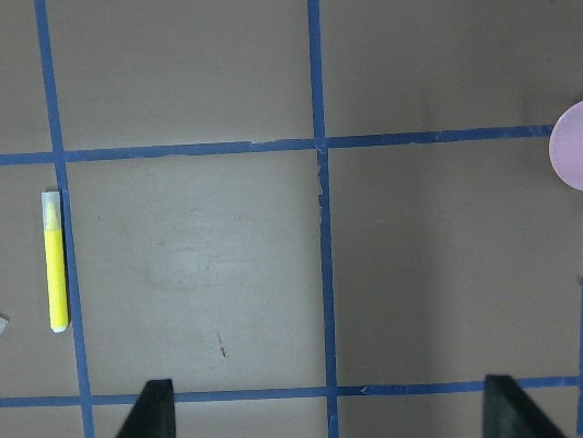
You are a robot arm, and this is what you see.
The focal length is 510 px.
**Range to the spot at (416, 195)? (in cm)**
Around 46.2 cm.

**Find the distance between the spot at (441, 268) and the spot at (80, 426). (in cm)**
It comes to 38.4 cm.

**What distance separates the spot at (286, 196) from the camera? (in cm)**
Its depth is about 46.4 cm.

